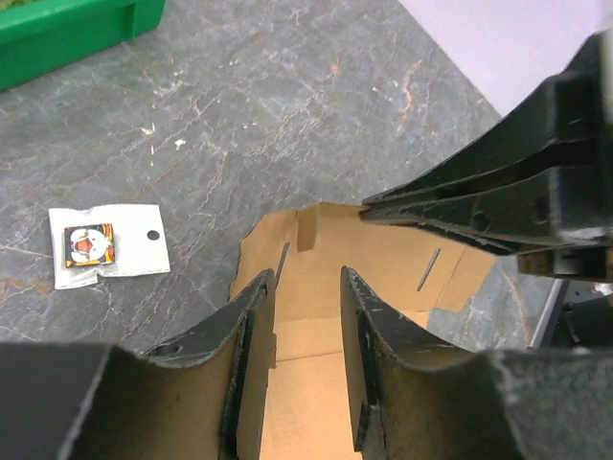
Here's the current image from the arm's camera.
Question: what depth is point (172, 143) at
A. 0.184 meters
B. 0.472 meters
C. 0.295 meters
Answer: C

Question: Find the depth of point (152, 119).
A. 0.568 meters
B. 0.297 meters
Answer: B

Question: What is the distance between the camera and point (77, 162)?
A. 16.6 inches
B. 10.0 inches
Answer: B

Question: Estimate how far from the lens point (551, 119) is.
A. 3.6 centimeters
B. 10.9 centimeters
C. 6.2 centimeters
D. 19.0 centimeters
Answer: B

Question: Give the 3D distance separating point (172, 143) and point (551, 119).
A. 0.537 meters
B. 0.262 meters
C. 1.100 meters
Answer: B

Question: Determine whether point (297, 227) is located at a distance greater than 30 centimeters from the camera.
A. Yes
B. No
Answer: B

